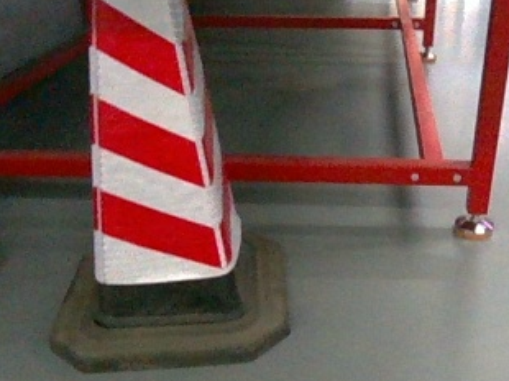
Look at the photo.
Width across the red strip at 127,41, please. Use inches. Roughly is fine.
Something like 2 in.
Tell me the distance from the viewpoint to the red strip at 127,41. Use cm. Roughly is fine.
Close to 86 cm.
